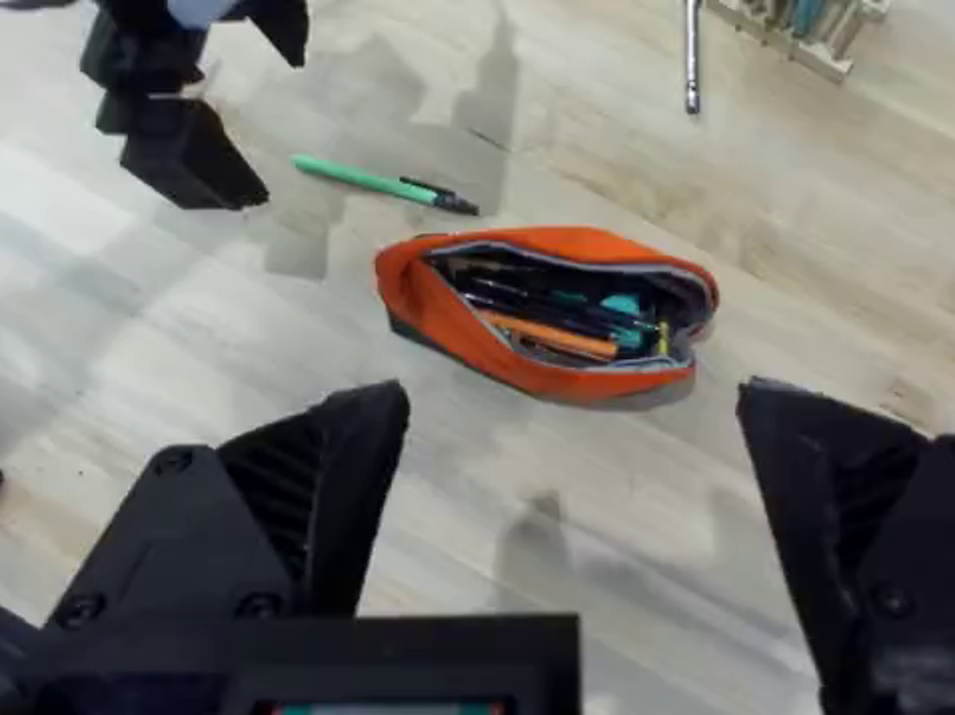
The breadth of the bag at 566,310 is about 11.0 centimeters.
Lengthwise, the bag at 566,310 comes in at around 21.7 centimeters.
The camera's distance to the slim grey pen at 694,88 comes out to 57.3 centimeters.
